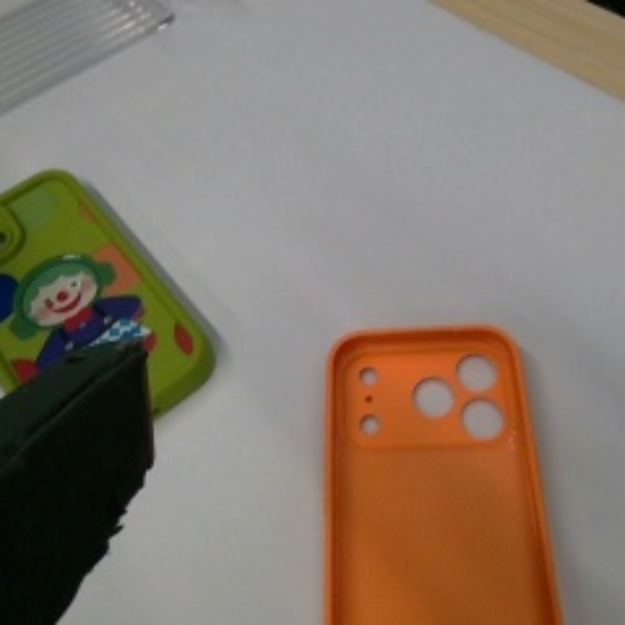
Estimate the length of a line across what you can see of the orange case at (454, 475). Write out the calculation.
True size ≈ 7.6 cm
Edge pixels: (326, 475), (537, 475)
Size in pixels = 537 - 326 = 211 px
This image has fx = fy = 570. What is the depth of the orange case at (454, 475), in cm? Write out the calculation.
Distance = focal length * true size / size in pixels = 570 * 7.6 / 211 = 20.5 cm
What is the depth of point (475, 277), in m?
0.252
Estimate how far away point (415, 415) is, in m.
0.221
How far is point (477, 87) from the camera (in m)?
0.315
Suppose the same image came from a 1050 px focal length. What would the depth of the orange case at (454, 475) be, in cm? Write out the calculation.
Distance = focal length * true size / size in pixels = 1050 * 7.6 / 211 = 37.8 cm
